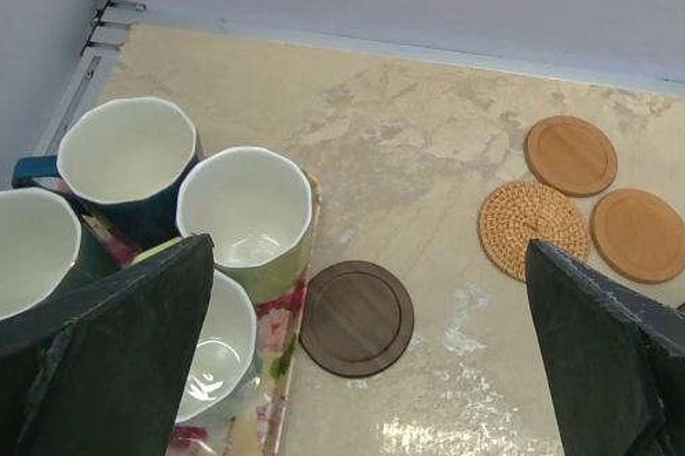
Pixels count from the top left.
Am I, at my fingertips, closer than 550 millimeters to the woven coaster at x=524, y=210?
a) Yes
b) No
a)
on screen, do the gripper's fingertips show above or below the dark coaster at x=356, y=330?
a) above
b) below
a)
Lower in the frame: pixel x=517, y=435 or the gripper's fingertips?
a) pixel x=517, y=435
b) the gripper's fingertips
a)
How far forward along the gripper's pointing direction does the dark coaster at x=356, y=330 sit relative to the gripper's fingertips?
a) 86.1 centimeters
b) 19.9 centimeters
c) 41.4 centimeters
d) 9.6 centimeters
d)
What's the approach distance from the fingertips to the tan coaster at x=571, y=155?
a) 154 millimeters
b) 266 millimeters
b)
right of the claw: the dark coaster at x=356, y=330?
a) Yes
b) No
b)
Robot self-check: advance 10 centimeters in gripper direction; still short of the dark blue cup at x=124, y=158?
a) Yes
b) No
a)
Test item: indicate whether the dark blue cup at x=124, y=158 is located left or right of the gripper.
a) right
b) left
b)
